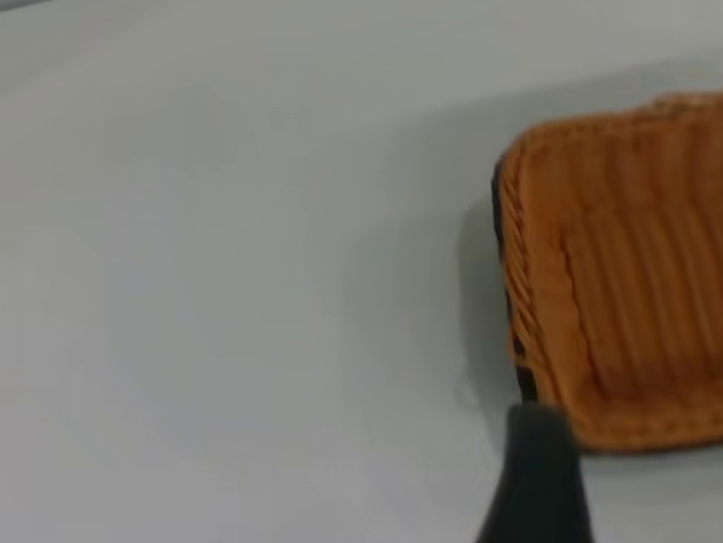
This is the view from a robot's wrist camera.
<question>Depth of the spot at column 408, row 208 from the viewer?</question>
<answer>70.4 centimetres</answer>
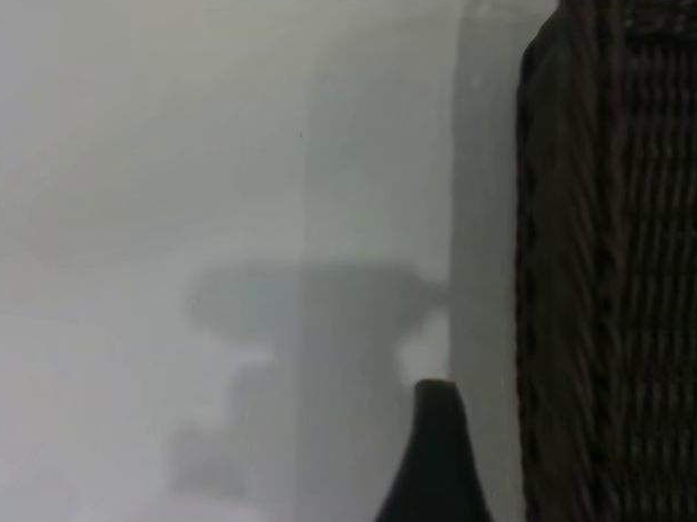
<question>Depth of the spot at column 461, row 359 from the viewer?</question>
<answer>29.6 centimetres</answer>
